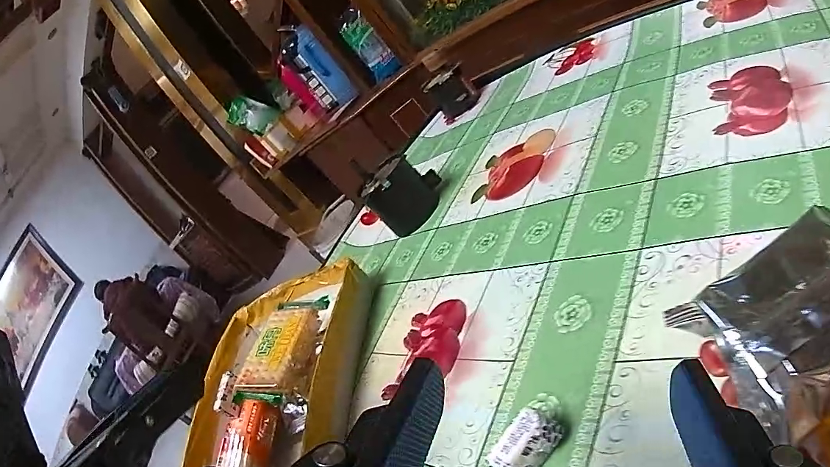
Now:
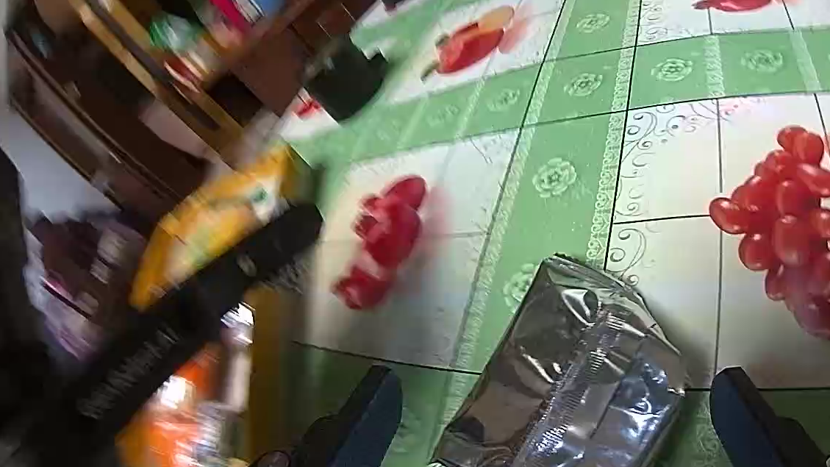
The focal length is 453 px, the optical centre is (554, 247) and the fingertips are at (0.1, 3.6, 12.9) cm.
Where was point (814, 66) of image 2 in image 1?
[820, 192]
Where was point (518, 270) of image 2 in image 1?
[534, 398]
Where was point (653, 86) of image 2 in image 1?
[666, 223]
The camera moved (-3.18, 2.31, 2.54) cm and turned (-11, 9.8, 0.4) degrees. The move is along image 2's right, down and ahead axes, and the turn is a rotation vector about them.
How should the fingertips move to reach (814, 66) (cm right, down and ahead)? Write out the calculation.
Match in image 1: (820, 192)
Lens distortion: too large to triangulate
Depth ≈ 19.0 cm
Right of the camera ≈ 13.3 cm
Down from the camera ≈ -9.3 cm
Offset = (right, down, depth) - fingertips = (13.3, -9.3, 19.0) - (0.1, 3.6, 12.9) = (13.2, -12.9, 6.1) cm
Would the fingertips close on that exact spot? no
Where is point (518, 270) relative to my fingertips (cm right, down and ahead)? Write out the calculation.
Match in image 1: (534, 398)
Lens distortion: small
Without the rotation = (534, 398) rotated by (11, -9.8, -0.4) degrees = (458, 309)
Disparity in x = 458 - 518 = -60 px
Pixels from centre = 458 - 554 = -96 px
Depth = (focal length · move right - pixels from centre · move ahead) / disparity = (453 · (-3.18) - (-96) · 2.54) / (-60) = (-1440.54 - (-243.84)) / (-60) = -1196.7 / (-60) = 19.9 cm
Right of the camera = (x - centre x) · depth / focal length = (518 - 554) · 19.9 / 453 = -1.6 cm
Down from the camera = (y - centre y) · depth / focal length = (270 - 247) · 19.9 / 453 = 1.0 cm
Offset = (right, down, depth) - fingertips = (-1.6, 1.0, 19.9) - (0.1, 3.6, 12.9) = (-1.7, -2.6, 7.0) cm
Would the fingertips close on that exact spot? no
